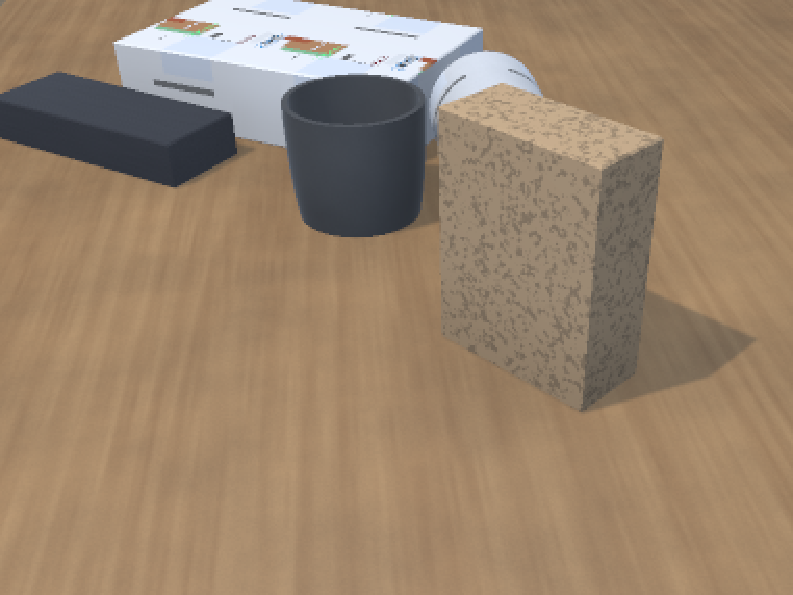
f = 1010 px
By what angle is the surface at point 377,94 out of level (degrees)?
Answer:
90
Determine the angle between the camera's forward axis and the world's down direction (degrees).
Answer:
58
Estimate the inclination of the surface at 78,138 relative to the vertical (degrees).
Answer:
0
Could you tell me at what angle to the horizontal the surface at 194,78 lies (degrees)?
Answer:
90
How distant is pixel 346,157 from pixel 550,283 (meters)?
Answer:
0.130
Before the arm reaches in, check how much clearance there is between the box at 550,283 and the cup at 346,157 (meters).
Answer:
0.070
